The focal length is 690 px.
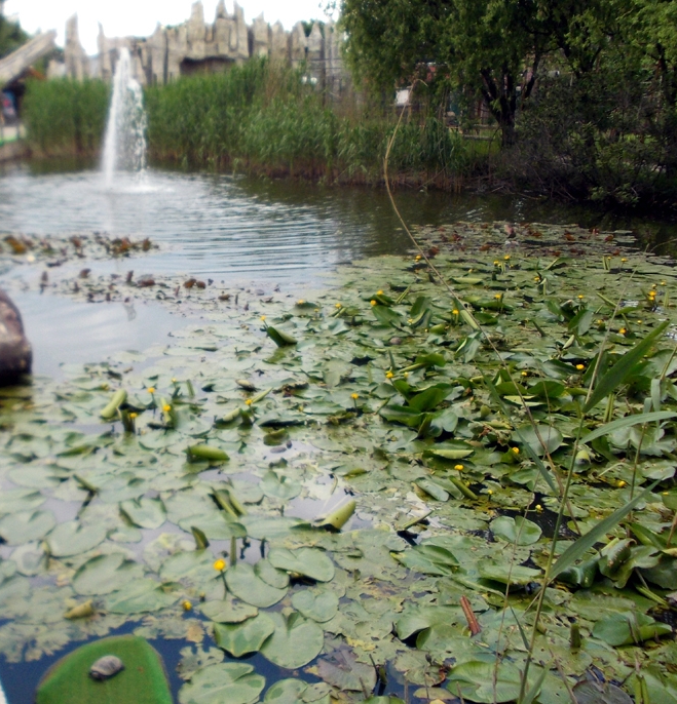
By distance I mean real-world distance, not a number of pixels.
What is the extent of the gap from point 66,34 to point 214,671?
2.21 m

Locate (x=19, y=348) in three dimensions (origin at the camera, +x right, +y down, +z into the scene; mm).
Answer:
(-1336, -15, 2859)

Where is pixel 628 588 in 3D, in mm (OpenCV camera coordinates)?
(738, 603, 1782)

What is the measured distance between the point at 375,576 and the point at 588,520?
69 centimetres

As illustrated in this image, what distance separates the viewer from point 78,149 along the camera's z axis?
570 centimetres

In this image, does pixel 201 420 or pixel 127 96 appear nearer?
pixel 201 420

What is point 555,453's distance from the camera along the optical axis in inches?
95.0

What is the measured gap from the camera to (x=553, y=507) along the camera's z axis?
2177 mm

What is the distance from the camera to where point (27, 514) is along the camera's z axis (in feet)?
6.57

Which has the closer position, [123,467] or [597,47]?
[123,467]

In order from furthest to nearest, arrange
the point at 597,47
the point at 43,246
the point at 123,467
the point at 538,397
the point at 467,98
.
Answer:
1. the point at 467,98
2. the point at 597,47
3. the point at 43,246
4. the point at 538,397
5. the point at 123,467

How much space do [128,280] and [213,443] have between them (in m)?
2.38

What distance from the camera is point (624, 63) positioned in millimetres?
7293

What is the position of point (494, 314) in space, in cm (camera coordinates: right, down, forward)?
(87, -21, 387)

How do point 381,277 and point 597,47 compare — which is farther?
point 597,47

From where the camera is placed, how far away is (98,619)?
165 cm

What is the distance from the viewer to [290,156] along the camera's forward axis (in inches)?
388

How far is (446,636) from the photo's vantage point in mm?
1586

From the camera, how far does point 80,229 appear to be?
229 inches

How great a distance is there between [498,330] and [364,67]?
24.1 feet

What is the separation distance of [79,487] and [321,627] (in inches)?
37.5

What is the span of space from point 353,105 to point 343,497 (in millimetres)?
8776

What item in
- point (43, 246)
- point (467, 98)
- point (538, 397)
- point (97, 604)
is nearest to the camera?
point (97, 604)
